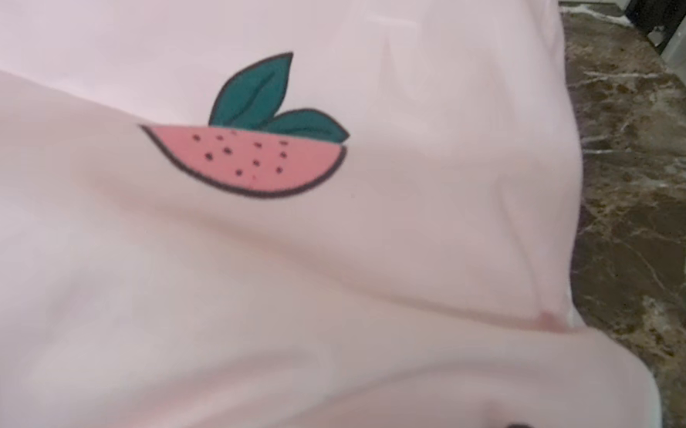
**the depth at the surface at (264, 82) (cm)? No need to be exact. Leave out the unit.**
15

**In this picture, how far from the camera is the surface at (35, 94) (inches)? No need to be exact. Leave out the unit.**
5

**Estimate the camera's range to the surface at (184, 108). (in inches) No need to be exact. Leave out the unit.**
5

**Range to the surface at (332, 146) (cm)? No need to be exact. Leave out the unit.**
14

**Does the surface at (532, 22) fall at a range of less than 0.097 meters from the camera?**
no

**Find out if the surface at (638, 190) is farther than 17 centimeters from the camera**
yes

